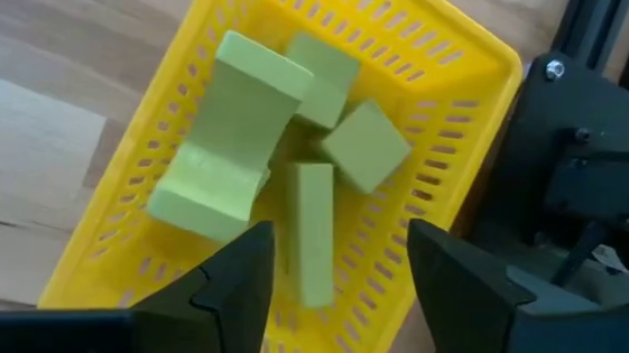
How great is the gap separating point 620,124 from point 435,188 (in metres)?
0.133

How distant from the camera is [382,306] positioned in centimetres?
14.7

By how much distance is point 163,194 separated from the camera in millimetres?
112

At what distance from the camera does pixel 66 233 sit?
159 millimetres

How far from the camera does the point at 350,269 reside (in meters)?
0.172

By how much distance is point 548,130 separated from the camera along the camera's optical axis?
0.614ft

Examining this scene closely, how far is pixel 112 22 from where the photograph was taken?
154 millimetres

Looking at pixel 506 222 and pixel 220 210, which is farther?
pixel 506 222

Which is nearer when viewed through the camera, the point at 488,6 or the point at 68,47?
the point at 68,47

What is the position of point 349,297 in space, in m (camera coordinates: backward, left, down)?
(-0.165, -0.016, 0.054)

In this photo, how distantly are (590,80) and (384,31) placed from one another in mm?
122

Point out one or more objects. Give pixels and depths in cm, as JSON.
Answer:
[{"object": "yellow basket", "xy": [472, 47], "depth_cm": 14.1}]

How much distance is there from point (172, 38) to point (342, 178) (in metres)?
0.099

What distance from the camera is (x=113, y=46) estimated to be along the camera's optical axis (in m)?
0.155

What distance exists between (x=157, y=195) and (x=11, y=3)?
111 millimetres

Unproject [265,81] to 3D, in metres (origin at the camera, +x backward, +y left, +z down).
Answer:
(-0.115, 0.016, -0.030)

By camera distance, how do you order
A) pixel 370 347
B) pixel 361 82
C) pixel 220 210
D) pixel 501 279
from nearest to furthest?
pixel 501 279
pixel 220 210
pixel 370 347
pixel 361 82

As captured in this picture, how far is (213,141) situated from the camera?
0.122 metres
